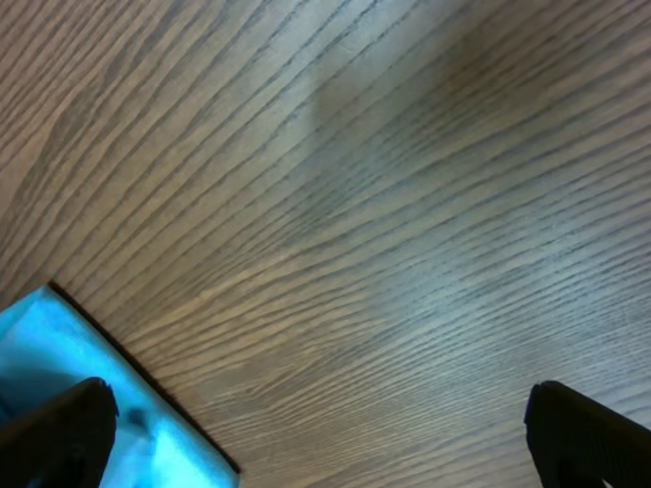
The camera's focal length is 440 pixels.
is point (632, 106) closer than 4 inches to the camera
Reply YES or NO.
NO.

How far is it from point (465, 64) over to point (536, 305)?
Close to 4.8 inches.

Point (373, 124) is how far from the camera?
It's about 7.6 inches away.

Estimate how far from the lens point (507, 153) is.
Estimated at 7.5 inches.

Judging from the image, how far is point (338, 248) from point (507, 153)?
About 3.6 inches.

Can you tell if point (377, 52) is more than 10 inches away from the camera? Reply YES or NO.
NO.

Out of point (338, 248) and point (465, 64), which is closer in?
Point (465, 64) is in front.

